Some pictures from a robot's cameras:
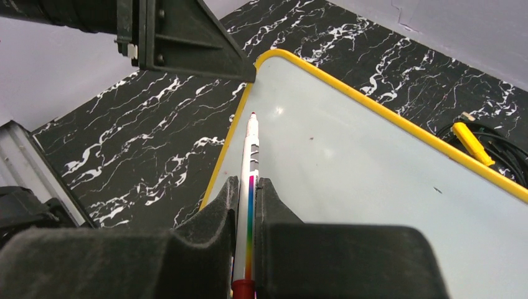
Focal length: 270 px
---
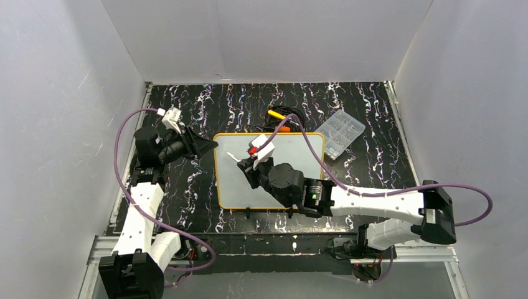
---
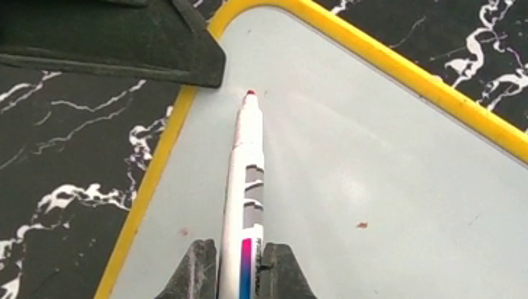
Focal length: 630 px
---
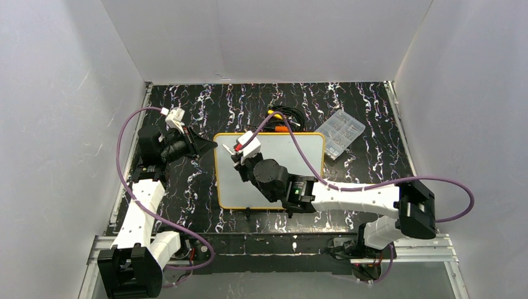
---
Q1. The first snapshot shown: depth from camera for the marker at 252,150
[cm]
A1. 16.4

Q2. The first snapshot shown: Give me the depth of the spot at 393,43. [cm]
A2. 59.2

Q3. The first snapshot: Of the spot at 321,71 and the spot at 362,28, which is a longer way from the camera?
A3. spot at 362,28

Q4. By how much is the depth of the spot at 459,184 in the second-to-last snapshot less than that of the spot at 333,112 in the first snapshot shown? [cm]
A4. 2.8

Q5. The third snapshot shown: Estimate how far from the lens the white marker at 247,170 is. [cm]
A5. 16.5

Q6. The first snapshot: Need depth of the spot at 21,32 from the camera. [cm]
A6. 43.9

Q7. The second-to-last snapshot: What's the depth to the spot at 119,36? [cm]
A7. 20.0

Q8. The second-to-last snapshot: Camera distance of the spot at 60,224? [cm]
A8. 42.1

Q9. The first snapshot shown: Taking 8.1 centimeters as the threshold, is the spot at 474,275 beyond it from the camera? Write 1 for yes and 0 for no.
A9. 1

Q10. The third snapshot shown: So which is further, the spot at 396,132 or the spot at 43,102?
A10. spot at 43,102

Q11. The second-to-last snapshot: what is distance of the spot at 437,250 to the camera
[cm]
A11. 18.6

